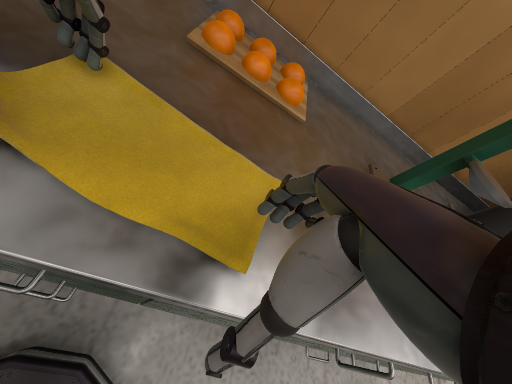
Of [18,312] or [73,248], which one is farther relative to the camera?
[18,312]

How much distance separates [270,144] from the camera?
15.16 inches

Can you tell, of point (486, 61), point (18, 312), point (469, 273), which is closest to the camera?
point (469, 273)

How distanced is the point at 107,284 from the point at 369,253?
21.1 cm

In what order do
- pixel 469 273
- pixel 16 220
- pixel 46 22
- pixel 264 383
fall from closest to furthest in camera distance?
pixel 469 273
pixel 16 220
pixel 46 22
pixel 264 383

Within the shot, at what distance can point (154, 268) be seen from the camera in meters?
0.197

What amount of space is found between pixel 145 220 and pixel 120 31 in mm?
321

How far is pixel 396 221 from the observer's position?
2.50 inches

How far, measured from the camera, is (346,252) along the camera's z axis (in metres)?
0.076

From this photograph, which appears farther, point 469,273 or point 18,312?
point 18,312

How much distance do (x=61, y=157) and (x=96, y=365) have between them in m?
0.861

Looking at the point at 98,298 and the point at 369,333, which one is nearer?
the point at 369,333

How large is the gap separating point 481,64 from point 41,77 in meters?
0.944

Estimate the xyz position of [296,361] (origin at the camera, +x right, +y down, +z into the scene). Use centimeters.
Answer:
(22.6, 94.6, 111.6)

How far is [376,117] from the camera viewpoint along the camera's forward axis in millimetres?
707

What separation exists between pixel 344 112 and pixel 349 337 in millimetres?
643

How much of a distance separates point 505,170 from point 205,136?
1.171m

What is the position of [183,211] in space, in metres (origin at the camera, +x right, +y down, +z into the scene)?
(-0.083, 0.022, 0.228)

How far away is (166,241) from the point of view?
214mm

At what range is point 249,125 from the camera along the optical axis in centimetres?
37.8

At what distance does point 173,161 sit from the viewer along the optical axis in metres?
0.251

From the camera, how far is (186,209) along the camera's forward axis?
23.1 cm

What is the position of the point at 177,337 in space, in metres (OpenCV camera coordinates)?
(-0.352, 0.652, 0.896)
